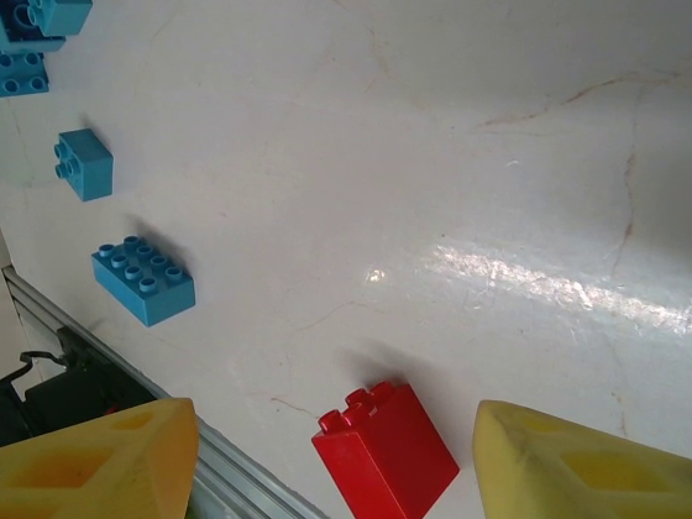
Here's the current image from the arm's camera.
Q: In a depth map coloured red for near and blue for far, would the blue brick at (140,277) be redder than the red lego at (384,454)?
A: No.
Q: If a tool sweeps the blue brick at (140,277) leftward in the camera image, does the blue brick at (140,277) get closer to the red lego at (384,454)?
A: No.
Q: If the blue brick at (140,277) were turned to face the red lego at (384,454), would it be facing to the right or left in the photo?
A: Right.
